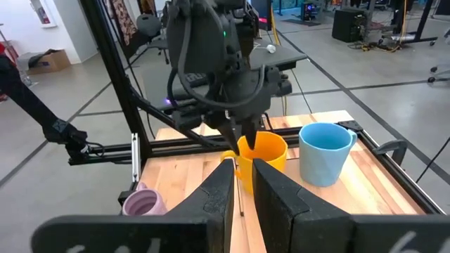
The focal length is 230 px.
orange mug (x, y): [266, 150]
